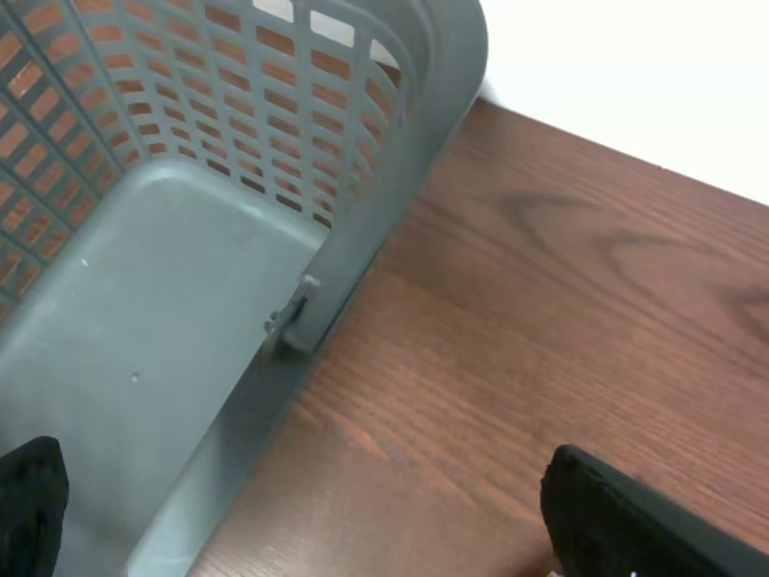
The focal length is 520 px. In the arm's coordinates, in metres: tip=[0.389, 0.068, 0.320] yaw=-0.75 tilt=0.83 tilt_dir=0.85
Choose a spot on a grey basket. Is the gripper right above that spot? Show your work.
Grey basket: pixel (116, 241)
Where the gripper would land: (321, 487)
Gap right in the image ≈ -0.181 m
Gap up in the image ≈ 0.200 m
Image right, in the arm's axes = (cos(yaw), sin(yaw)) = (cos(-0.75), sin(-0.75)) = (0.732, -0.682)
Image up, in the arm's axes = (-sin(yaw), cos(yaw)) = (0.682, 0.732)
Move = gap right · image right + gap up · image up = -0.181 · (0.732, -0.682) + 0.200 · (0.682, 0.732) = (0.004, 0.270) m
New position = tip + move = (0.389, 0.068) + (0.004, 0.270) = (0.393, 0.338) m
Distance to move = √(0.004² + 0.270²) = 0.270 m
Lined up (within 0.02 m)? 0.270 ≥ 0.02, so no
